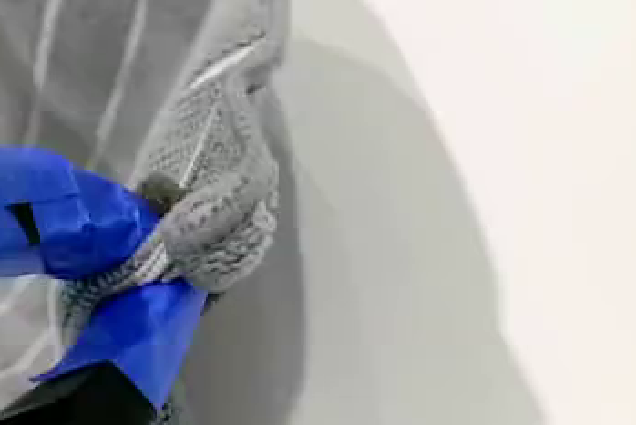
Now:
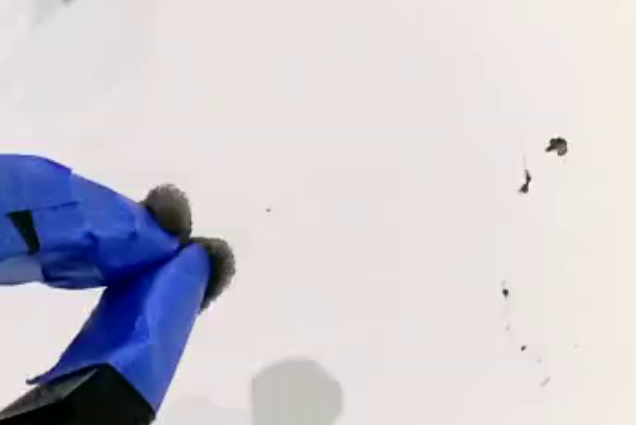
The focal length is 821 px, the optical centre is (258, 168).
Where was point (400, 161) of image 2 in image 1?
out of view
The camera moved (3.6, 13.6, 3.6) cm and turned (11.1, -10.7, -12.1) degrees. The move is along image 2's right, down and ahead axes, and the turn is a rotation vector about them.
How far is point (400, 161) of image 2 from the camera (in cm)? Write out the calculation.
Match in image 1: out of view, so can't triangulate
Estimated depth ~ 17.3 cm
